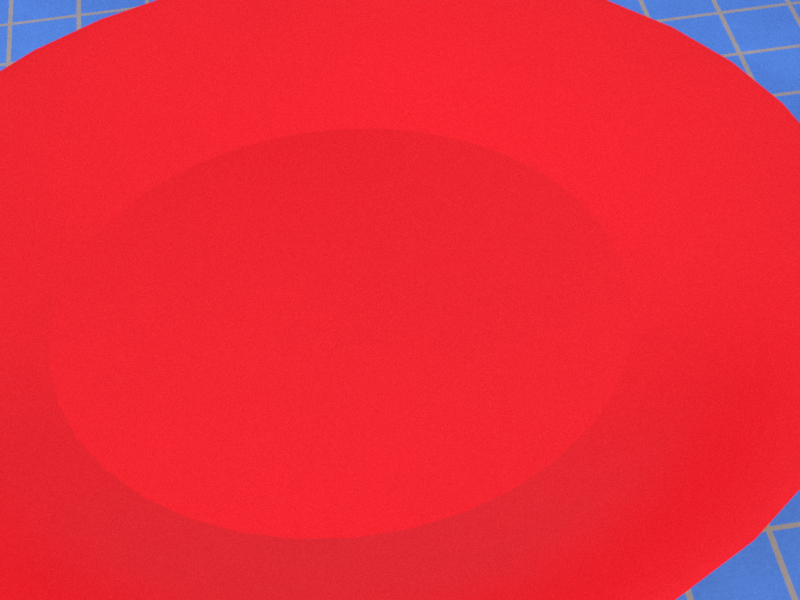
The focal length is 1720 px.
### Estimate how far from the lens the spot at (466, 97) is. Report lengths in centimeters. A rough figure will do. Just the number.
43

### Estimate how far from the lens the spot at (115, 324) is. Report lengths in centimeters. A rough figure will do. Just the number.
38

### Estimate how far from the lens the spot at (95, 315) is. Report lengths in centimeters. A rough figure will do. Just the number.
39

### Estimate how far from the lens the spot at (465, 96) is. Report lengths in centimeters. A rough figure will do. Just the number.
43

